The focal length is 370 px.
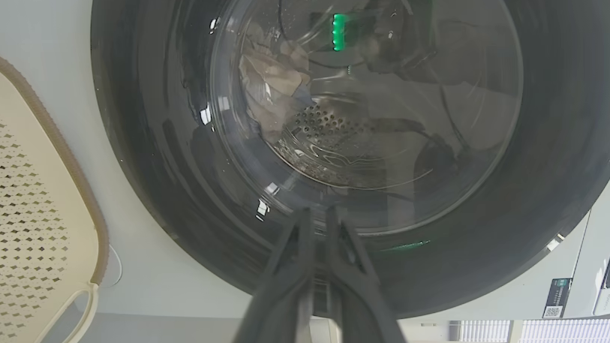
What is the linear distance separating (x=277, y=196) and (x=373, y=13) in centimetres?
22.4

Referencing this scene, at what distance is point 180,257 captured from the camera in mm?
475

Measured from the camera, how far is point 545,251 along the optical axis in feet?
1.183

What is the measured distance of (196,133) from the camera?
377mm

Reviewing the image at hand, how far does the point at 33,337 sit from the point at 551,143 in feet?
1.891

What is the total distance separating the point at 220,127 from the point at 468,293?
33.1 cm

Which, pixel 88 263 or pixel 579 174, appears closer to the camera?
pixel 579 174

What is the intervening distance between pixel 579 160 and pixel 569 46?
4.18 inches

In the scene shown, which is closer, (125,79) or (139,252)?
(125,79)

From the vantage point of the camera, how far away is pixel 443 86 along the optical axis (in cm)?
37.2

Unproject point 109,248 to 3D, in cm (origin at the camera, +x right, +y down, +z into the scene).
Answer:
(-24.8, 9.9, 47.8)

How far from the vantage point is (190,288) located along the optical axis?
0.492 m

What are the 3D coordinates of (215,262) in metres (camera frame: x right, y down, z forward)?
(-0.097, 0.100, 0.406)

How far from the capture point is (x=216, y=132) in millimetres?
402

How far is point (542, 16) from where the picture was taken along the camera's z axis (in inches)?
11.81

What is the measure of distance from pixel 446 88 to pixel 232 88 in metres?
0.227

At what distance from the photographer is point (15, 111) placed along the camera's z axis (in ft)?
1.261

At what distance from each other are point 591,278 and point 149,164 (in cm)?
52.3

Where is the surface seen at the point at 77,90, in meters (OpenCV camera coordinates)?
(-0.243, -0.087, 0.405)

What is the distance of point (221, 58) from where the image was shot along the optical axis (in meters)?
0.389
